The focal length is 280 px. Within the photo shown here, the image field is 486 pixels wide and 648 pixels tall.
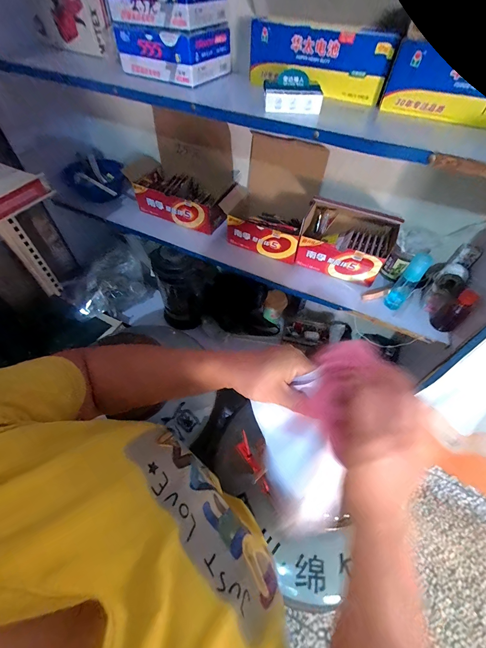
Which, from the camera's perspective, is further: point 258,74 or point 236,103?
point 236,103

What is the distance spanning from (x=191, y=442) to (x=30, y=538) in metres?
0.42

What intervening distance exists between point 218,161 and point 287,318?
0.56 metres

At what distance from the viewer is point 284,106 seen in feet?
1.46

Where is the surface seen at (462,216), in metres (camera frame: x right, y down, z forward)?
(0.482, -0.236, 0.604)

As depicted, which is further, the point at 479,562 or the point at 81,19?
the point at 479,562

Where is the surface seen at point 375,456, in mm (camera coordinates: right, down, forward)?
(105, 105, 218)

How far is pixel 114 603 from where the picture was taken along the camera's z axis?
16.0 centimetres

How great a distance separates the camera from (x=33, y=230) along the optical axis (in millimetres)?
825

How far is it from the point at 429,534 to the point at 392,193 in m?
1.35

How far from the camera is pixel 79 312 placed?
2.848 feet

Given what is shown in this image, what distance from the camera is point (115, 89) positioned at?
52.2 centimetres

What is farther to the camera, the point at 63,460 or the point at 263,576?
the point at 263,576

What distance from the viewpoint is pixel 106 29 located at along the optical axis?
62.9cm

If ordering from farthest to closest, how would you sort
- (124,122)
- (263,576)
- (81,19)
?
(124,122) → (81,19) → (263,576)

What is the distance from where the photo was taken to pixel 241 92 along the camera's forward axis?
677 millimetres

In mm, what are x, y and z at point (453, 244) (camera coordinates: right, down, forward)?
(479, -182, 626)

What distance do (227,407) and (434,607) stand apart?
1196 millimetres

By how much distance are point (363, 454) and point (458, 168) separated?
1.315 feet

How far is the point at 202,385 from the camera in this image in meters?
0.31

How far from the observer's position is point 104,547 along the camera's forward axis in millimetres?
177

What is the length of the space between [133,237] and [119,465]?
817 millimetres

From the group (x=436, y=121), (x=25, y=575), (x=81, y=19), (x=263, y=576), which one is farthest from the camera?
(x=81, y=19)
